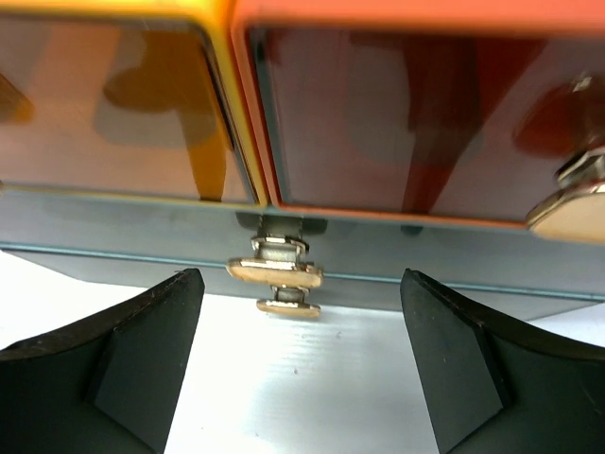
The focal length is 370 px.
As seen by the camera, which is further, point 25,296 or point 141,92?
point 25,296

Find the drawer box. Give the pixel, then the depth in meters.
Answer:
[378, 123], 0.075 meters

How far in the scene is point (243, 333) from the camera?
262 millimetres

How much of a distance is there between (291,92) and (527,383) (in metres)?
0.07

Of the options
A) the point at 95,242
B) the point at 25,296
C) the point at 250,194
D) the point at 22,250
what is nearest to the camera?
the point at 250,194

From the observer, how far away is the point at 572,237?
8.6 centimetres

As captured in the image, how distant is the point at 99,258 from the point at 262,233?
0.12m

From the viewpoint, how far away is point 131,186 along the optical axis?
0.376 ft

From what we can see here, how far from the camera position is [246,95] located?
0.229 feet

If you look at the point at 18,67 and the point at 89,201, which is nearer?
the point at 18,67

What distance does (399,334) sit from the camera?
25.9 centimetres

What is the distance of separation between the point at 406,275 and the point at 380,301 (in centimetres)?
10.0

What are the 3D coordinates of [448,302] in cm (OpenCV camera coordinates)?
(4.1, 2.1, 10.2)

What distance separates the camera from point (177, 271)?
21.6cm

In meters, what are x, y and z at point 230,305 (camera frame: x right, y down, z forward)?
(-0.050, 0.058, 0.269)

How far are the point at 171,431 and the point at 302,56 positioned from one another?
0.26m

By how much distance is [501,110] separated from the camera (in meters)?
0.07

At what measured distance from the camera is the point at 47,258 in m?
0.22
